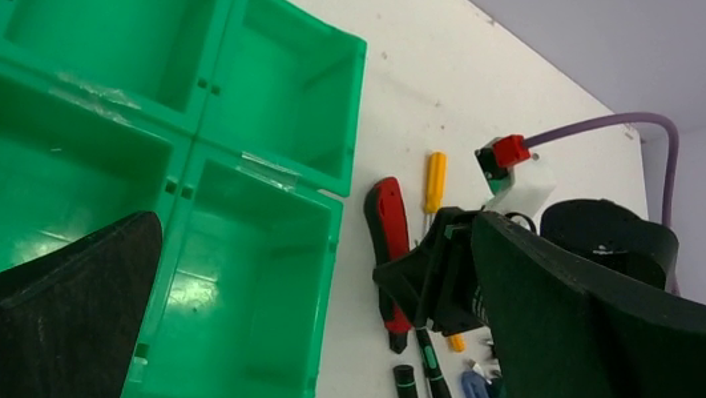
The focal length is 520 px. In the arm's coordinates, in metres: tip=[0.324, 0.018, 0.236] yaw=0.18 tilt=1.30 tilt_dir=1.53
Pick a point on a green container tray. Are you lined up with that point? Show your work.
Green container tray: pixel (220, 386)
Where the gripper would land if lowered straight down: (95, 290)
Offset right in the picture ≈ 0.092 m
Offset up in the picture ≈ -0.060 m
Picture right, in the arm's axes = (cos(yaw), sin(yaw)) = (cos(0.18), sin(0.18)) = (0.984, 0.179)
Picture up, in the arm's axes = (-sin(yaw), cos(yaw)) = (-0.179, 0.984)
Move = offset right × picture right + offset up × picture up = 0.092 × (0.984, 0.179) + (-0.060) × (-0.179, 0.984) = (0.101, -0.043) m
New position = tip + move = (0.324, 0.018) + (0.101, -0.043) = (0.425, -0.025) m
Length of the move = √(0.101² + (-0.043)²) = 0.110 m
Lined up (within 0.02 m)? 0.110 ≥ 0.02, so no
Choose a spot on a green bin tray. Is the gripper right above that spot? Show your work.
Green bin tray: pixel (21, 169)
Where the gripper would land if lowered straight down: (95, 290)
Offset right in the picture ≈ -0.054 m
Offset up in the picture ≈ 0.069 m
Picture right, in the arm's axes = (cos(yaw), sin(yaw)) = (cos(0.18), sin(0.18)) = (0.984, 0.179)
Picture up, in the arm's axes = (-sin(yaw), cos(yaw)) = (-0.179, 0.984)
Move = offset right × picture right + offset up × picture up = -0.054 × (0.984, 0.179) + 0.069 × (-0.179, 0.984) = (-0.065, 0.058) m
New position = tip + move = (0.324, 0.018) + (-0.065, 0.058) = (0.259, 0.076) m
Length of the move = √((-0.065)² + 0.058²) = 0.087 m
Lined up (within 0.02 m)? 0.087 ≥ 0.02, so no
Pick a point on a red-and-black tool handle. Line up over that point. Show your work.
Red-and-black tool handle: pixel (382, 206)
Where the gripper would land if lowered straight down: (95, 290)
Offset right in the picture ≈ 0.236 m
Offset up in the picture ≈ 0.088 m
Picture right, in the arm's axes = (cos(yaw), sin(yaw)) = (cos(0.18), sin(0.18)) = (0.984, 0.179)
Picture up, in the arm's axes = (-sin(yaw), cos(yaw)) = (-0.179, 0.984)
Move = offset right × picture right + offset up × picture up = 0.236 × (0.984, 0.179) + 0.088 × (-0.179, 0.984) = (0.216, 0.129) m
New position = tip + move = (0.324, 0.018) + (0.216, 0.129) = (0.540, 0.147) m
Length of the move = √(0.216² + 0.129²) = 0.252 m
Lined up before moving (within 0.02 m)? 0.252 ≥ 0.02, so no
